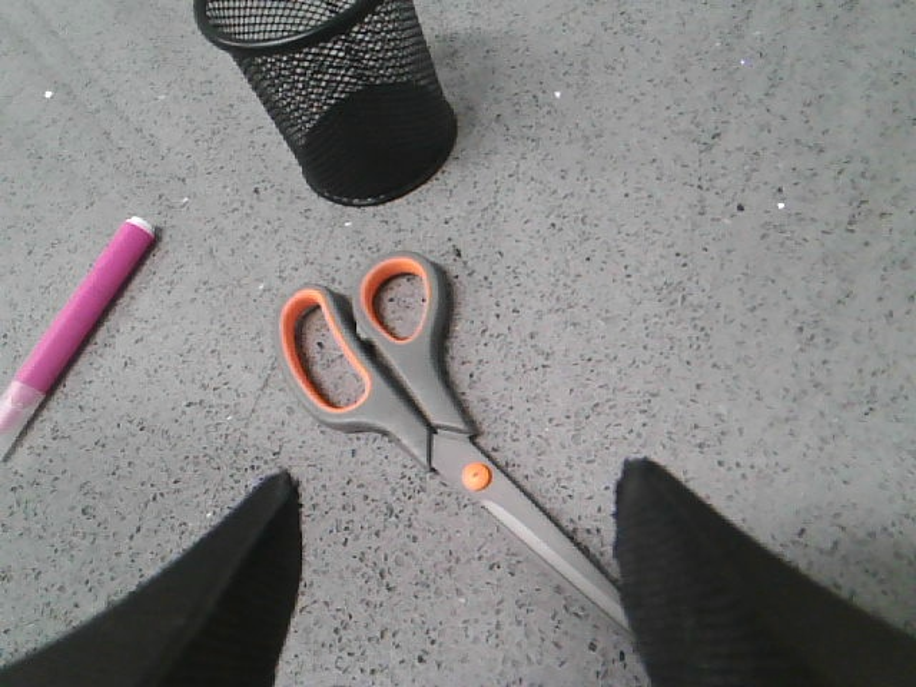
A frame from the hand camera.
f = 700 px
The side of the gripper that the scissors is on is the left.
